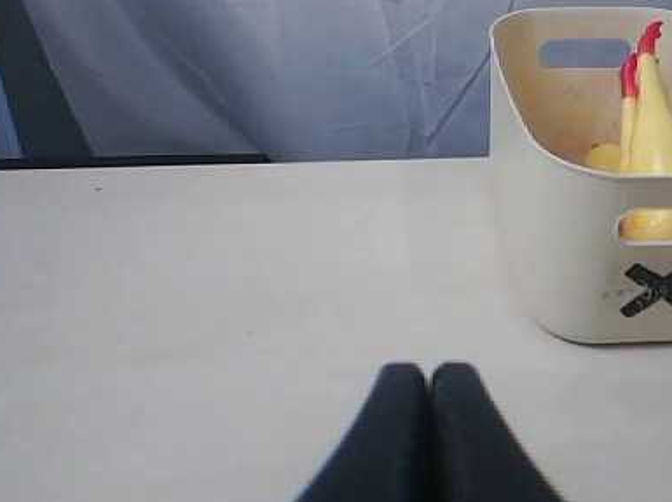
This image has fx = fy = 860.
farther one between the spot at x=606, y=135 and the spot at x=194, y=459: The spot at x=606, y=135
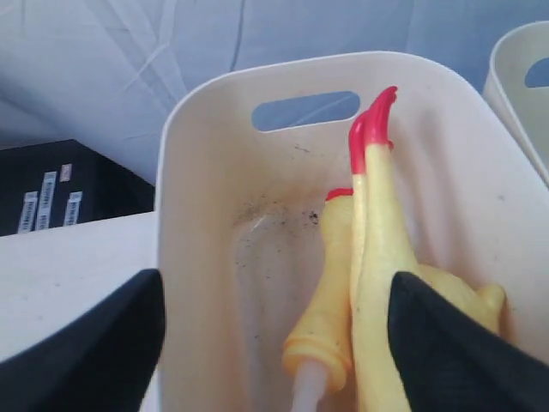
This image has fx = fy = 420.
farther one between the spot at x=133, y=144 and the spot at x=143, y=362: The spot at x=133, y=144
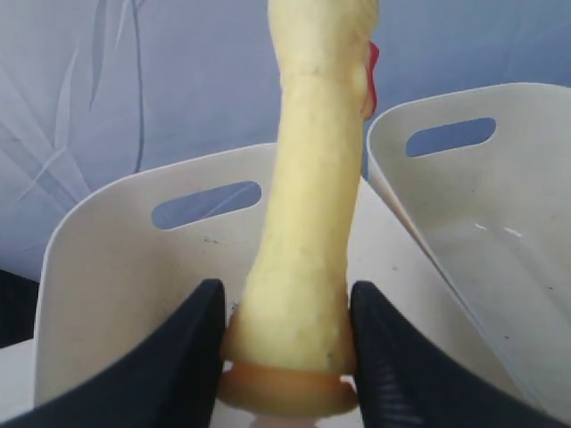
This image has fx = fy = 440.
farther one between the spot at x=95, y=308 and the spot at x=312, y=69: The spot at x=95, y=308
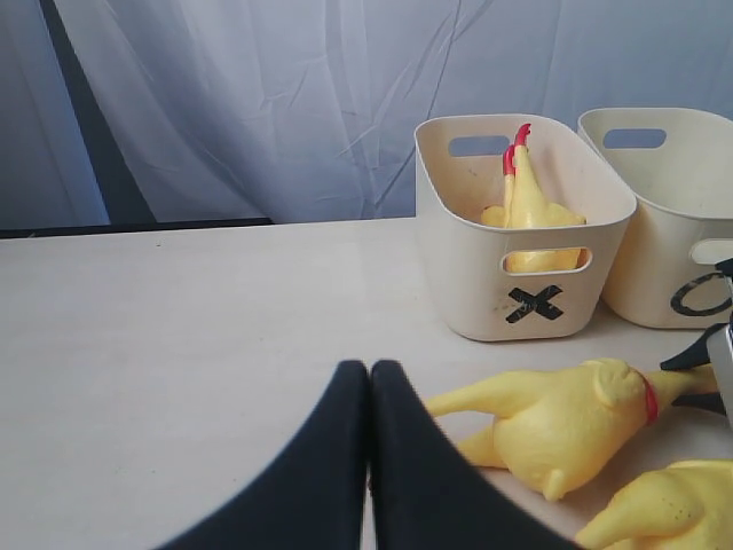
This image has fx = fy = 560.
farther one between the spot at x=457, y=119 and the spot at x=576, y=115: The spot at x=576, y=115
